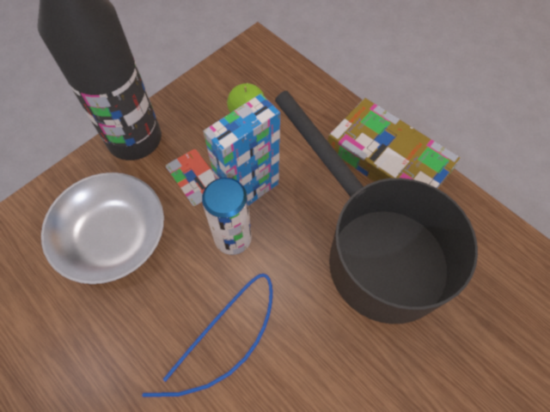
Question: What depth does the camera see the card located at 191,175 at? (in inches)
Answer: 27.3

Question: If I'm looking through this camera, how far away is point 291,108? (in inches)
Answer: 23.7

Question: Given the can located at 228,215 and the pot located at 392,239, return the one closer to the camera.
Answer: can

